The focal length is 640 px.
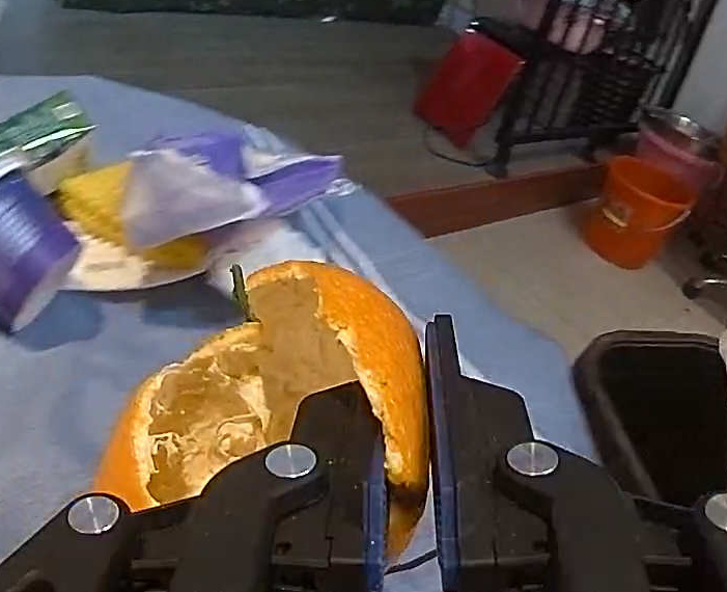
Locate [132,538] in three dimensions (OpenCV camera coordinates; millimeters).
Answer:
(-28, 31, 71)

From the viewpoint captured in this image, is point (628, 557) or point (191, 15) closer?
point (628, 557)

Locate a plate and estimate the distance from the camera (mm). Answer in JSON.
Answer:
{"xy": [144, 273], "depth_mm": 358}

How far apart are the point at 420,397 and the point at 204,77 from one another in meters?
1.854

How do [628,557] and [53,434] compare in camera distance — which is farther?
[53,434]

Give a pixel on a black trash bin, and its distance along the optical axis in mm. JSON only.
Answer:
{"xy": [668, 413], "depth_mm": 534}

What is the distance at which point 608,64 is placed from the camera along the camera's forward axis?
188.7cm

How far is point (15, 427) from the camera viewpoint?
25.4 centimetres

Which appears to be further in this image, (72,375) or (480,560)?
(72,375)

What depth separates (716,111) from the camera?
80.77 inches

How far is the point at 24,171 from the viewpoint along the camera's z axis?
286 mm

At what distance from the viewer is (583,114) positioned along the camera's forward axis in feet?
6.359

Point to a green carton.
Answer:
(4,143)

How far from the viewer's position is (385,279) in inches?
16.08

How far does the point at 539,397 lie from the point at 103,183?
0.288 m

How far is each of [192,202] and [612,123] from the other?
2.058 metres

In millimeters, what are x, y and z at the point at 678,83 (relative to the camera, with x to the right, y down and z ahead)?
(1214, -781, 2137)

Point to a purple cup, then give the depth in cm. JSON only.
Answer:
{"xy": [4, 232], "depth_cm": 26.4}

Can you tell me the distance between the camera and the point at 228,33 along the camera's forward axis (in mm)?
2115

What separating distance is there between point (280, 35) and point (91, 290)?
211.9cm

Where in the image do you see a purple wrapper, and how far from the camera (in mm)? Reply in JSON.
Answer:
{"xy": [222, 185], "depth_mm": 300}

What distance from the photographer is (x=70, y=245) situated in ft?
0.946
